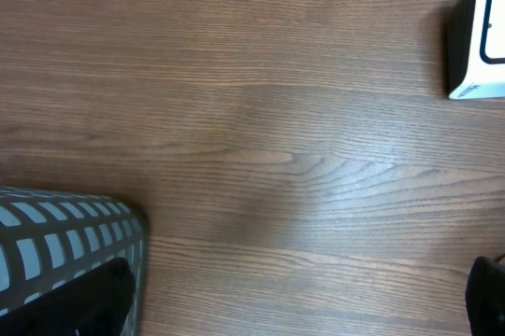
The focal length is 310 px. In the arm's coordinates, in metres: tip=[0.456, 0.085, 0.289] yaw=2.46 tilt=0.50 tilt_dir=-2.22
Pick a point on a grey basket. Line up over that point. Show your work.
Grey basket: at (54, 232)
Going straight down, the gripper lands at: (284, 205)
Gap right in the image ≈ -0.156 m
Gap up in the image ≈ -0.007 m
Image right, in the arm's axes = (cos(yaw), sin(yaw)) = (cos(2.46), sin(2.46)) = (-0.777, 0.630)
Image up, in the arm's axes = (-sin(yaw), cos(yaw)) = (-0.630, -0.777)
Move = gap right × image right + gap up × image up = -0.156 × (-0.777, 0.630) + (-0.007) × (-0.630, -0.777) = (0.126, -0.093) m
Target = tip + move = (0.456, 0.085) + (0.126, -0.093) = (0.582, -0.008) m
Distance to move = √(0.126² + (-0.093)²) = 0.157 m
Lined up to begin with (within 0.02 m)? 0.157 ≥ 0.02, so no
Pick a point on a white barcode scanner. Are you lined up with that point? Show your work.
White barcode scanner: at (503, 31)
Going straight down, the gripper lands at: (284, 205)
Gap right in the image ≈ 0.224 m
Gap up in the image ≈ 0.187 m
Image right, in the arm's axes = (cos(yaw), sin(yaw)) = (cos(2.46), sin(2.46)) = (-0.777, 0.630)
Image up, in the arm's axes = (-sin(yaw), cos(yaw)) = (-0.630, -0.777)
Move = gap right × image right + gap up × image up = 0.224 × (-0.777, 0.630) + 0.187 × (-0.630, -0.777) = (-0.292, -0.004) m
Target = tip + move = (0.456, 0.085) + (-0.292, -0.004) = (0.164, 0.081) m
Distance to move = √((-0.292)² + (-0.004)²) = 0.292 m
Lined up (within 0.02 m)? 0.292 ≥ 0.02, so no
